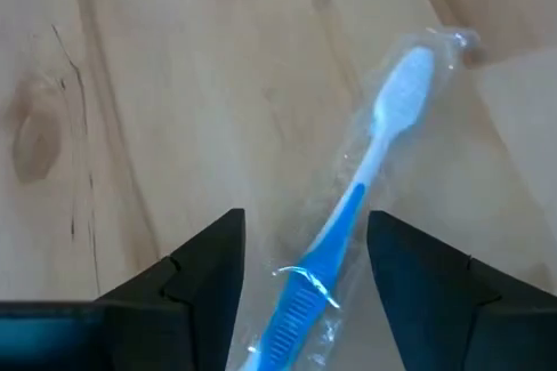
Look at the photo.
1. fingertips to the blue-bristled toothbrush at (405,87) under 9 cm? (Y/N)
Y
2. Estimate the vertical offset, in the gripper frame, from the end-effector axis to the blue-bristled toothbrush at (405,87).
3.8 cm up
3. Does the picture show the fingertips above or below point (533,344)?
above
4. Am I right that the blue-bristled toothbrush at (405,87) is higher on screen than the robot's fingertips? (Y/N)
Y
